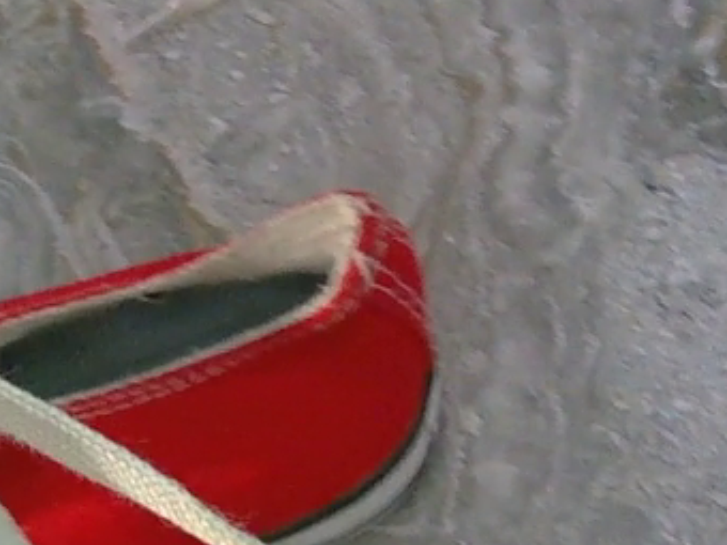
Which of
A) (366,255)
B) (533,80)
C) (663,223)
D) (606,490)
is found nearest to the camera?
(366,255)

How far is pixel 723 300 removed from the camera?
0.209 metres

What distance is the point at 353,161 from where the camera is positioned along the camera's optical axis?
234mm

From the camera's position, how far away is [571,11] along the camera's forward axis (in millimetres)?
253

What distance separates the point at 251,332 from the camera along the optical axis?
0.147 m

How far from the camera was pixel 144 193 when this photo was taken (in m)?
0.233

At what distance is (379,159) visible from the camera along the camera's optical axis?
23.4 centimetres

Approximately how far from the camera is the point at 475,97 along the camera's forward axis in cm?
24.1

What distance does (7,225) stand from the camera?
23.2 cm

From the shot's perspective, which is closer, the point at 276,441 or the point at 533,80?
the point at 276,441

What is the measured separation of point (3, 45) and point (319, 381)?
17.8 centimetres

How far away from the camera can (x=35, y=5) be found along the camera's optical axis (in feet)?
0.883

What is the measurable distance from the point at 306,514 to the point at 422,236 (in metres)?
0.087

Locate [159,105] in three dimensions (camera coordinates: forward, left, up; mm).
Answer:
(247, 61, 50)

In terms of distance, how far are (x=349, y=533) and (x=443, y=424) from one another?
1.42 inches

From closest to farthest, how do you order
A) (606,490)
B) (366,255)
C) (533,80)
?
(366,255) → (606,490) → (533,80)

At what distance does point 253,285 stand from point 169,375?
0.077 ft

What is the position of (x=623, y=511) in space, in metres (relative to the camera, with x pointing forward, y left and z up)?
(0.188, -0.058, -0.053)

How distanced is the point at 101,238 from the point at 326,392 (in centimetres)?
10.3

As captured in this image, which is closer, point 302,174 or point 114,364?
point 114,364

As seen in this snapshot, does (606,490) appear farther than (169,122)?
No

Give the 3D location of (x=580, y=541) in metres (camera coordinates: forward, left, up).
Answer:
(0.185, -0.048, -0.060)

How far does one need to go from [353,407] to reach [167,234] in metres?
0.094
